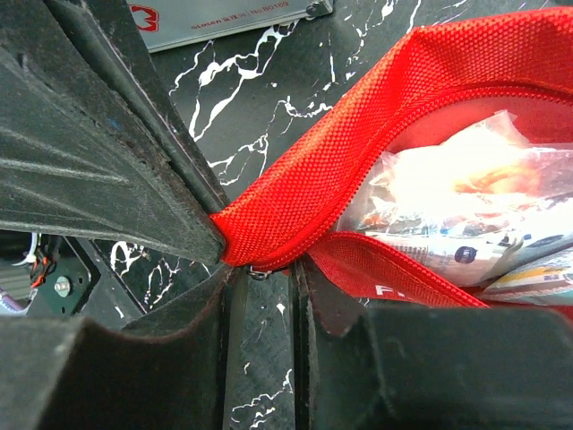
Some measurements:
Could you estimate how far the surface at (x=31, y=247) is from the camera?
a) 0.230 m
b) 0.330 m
b) 0.330 m
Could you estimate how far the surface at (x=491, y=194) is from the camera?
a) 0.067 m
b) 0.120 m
b) 0.120 m
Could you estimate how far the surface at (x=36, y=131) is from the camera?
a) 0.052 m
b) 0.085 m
b) 0.085 m
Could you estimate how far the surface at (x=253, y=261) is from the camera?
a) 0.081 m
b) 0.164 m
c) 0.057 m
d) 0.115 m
d) 0.115 m
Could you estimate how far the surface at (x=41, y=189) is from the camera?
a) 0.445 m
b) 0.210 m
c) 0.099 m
c) 0.099 m
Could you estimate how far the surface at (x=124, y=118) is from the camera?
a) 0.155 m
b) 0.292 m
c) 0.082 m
c) 0.082 m
